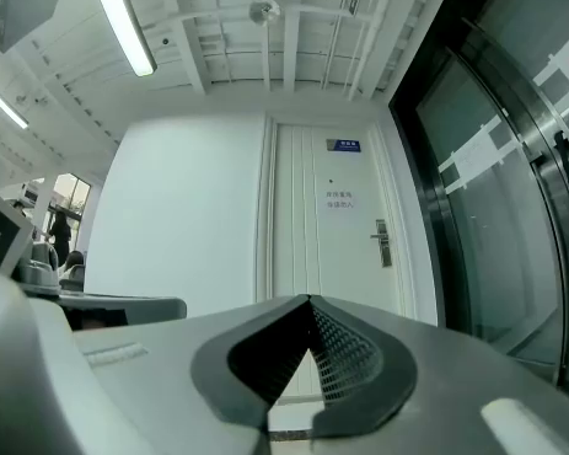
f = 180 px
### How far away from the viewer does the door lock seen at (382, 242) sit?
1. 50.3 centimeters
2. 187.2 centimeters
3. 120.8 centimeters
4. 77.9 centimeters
3

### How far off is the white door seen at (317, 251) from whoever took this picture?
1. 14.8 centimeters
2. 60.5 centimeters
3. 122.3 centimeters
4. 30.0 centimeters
3

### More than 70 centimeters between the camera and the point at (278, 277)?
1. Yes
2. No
1

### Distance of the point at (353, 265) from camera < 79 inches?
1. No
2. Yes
2

